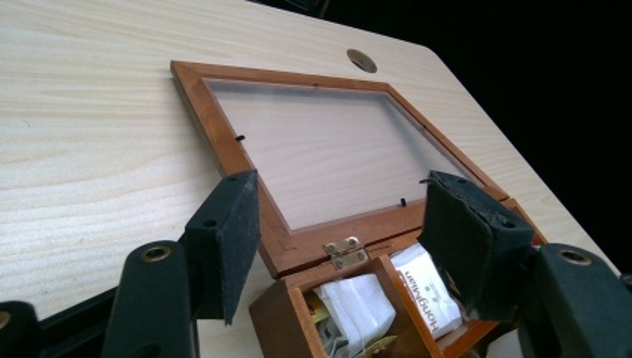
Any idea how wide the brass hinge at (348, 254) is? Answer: 0.6 in
